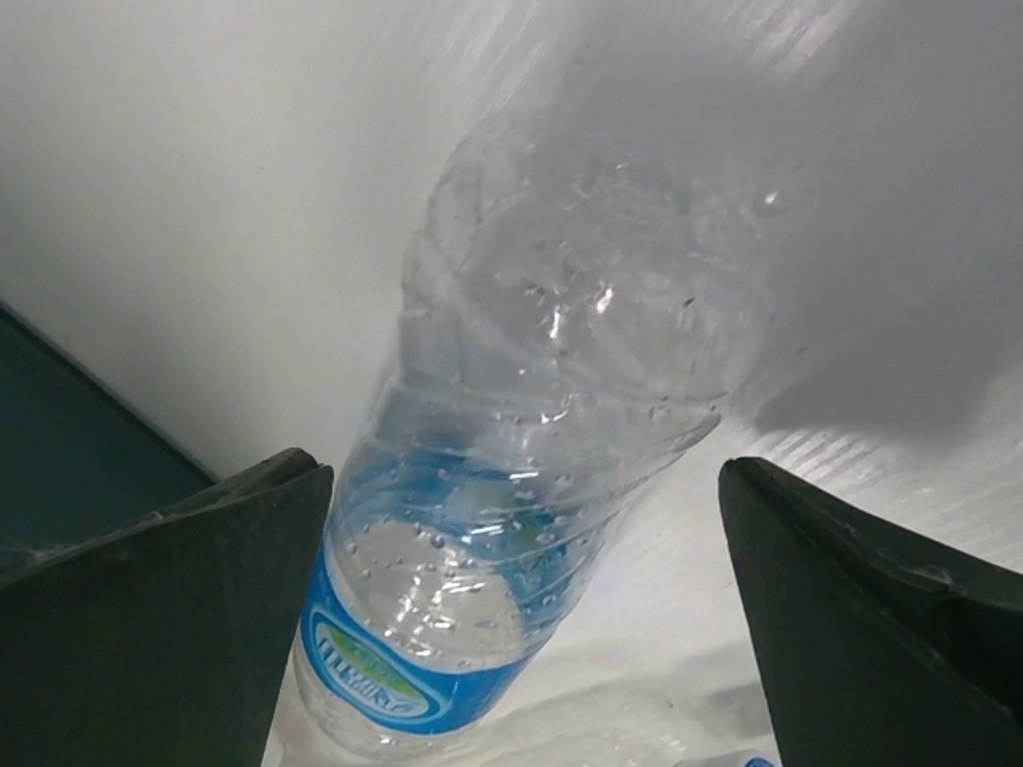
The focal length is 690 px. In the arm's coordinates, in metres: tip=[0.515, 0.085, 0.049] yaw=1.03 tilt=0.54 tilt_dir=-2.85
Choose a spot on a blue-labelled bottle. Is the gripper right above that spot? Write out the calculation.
Blue-labelled bottle: pixel (501, 529)
Spot straight below the gripper: (560, 415)
Gap right in the image ≈ -0.003 m
Gap up in the image ≈ -0.016 m
Image right, in the arm's axes = (cos(yaw), sin(yaw)) = (cos(1.03), sin(1.03)) = (0.515, 0.857)
Image up, in the arm's axes = (-sin(yaw), cos(yaw)) = (-0.857, 0.515)
Move = gap right * image right + gap up * image up = -0.003 * (0.515, 0.857) + (-0.016) * (-0.857, 0.515) = (0.012, -0.011) m
New position = tip + move = (0.515, 0.085) + (0.012, -0.011) = (0.527, 0.074) m
Length of the move = sqrt(0.012^2 + (-0.011)^2) = 0.016 m
Lined up (within 0.02 m)? 0.016 < 0.02, so yes
